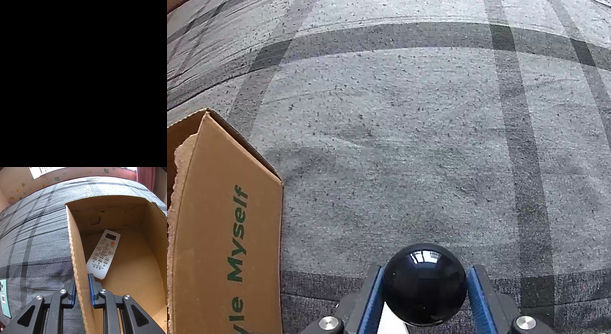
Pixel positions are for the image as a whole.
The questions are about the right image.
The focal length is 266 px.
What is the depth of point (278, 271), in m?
0.190
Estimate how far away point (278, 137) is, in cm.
23.0
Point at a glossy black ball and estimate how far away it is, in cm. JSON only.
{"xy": [425, 285], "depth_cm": 10.1}
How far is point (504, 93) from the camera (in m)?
0.241
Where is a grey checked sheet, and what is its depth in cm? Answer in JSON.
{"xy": [454, 121], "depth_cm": 23.0}
